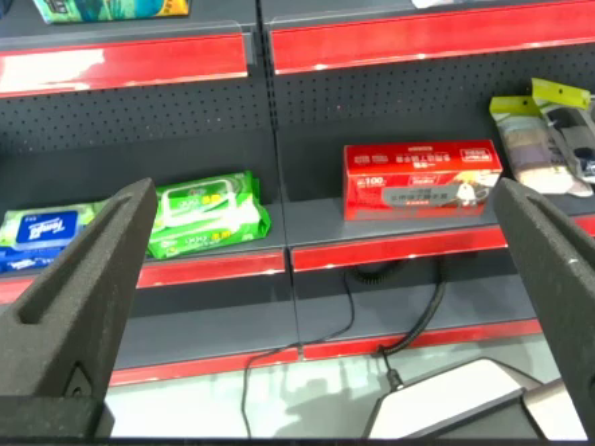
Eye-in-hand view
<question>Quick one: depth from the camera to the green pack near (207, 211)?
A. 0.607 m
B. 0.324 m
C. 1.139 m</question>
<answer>A</answer>
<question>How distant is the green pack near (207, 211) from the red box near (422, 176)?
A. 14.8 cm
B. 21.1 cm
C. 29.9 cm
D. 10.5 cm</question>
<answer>C</answer>
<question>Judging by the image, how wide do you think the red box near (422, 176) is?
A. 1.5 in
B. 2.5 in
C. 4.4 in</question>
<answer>C</answer>
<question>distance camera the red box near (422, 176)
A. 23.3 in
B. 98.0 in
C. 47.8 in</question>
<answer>A</answer>
